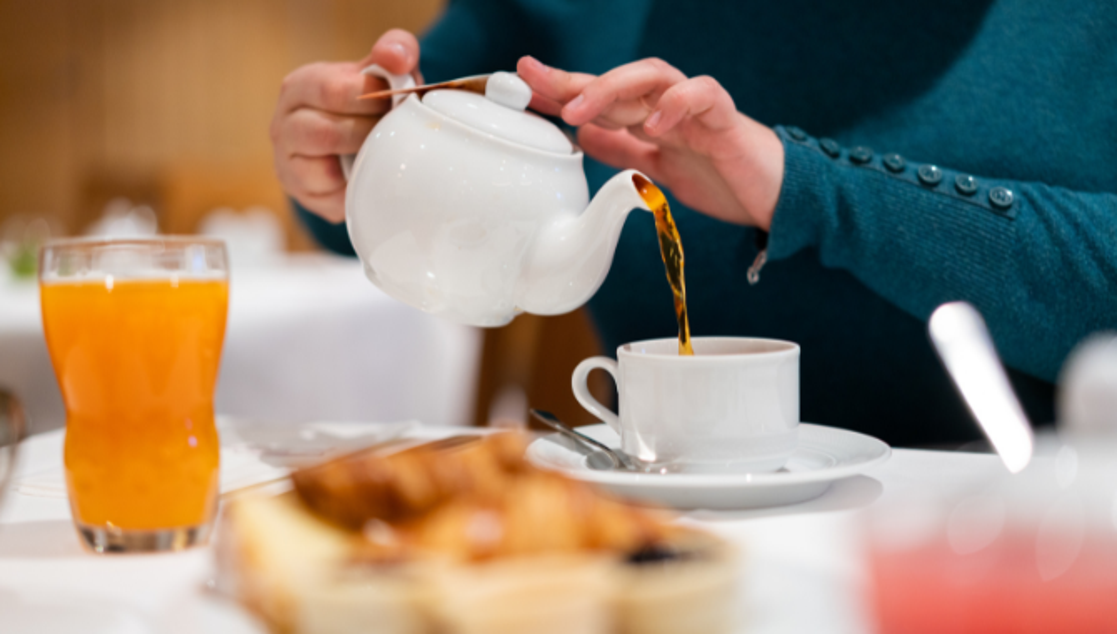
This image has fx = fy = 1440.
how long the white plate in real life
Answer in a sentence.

I'd put the white plate at 0.146 m.

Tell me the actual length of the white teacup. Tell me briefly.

Maybe 0.095 m.

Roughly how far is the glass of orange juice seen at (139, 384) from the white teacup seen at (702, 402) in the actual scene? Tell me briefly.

Estimated: 0.229 m.

